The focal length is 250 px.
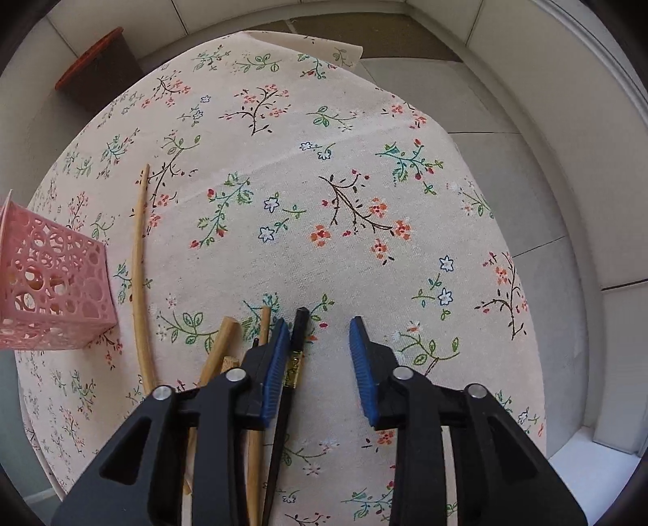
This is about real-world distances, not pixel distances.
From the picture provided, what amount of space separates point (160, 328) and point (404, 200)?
0.164 metres

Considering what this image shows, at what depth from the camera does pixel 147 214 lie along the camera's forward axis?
142mm

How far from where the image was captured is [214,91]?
0.156 m

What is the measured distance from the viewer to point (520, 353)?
0.112m

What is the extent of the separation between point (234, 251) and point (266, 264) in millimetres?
21

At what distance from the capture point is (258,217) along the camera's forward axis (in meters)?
0.136

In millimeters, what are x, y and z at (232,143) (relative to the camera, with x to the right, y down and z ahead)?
(-60, -85, 149)

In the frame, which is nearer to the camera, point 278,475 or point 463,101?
point 278,475

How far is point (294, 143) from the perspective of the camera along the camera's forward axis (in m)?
0.146

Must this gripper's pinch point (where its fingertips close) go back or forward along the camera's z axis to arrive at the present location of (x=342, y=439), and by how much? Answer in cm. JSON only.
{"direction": "back", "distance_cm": 1.8}

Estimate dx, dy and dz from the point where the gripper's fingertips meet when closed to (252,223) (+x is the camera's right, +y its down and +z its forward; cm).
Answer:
(-3.9, -6.1, 0.7)

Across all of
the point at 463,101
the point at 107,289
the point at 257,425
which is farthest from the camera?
the point at 463,101

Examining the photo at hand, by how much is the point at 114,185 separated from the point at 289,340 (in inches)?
7.41

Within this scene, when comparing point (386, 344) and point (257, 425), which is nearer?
point (257, 425)

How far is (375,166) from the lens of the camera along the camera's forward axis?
0.139m

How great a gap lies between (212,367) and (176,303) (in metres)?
0.044

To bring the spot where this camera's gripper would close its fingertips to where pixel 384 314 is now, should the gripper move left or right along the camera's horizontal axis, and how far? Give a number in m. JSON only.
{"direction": "right", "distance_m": 0.032}

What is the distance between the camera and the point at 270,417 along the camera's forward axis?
6.8cm

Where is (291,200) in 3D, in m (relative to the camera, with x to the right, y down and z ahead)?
(-0.016, -0.038, 0.137)

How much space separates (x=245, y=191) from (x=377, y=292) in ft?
0.313

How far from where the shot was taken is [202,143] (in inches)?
5.89

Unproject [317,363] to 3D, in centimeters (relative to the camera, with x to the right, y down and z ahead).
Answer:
(-0.1, 4.9, 12.0)

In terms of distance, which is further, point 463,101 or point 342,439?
point 463,101

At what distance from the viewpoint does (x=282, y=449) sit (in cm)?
11.1

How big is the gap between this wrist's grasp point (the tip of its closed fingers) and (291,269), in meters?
0.039

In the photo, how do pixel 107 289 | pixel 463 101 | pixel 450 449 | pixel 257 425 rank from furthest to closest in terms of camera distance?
pixel 463 101 → pixel 107 289 → pixel 450 449 → pixel 257 425

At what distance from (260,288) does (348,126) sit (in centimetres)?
11.9
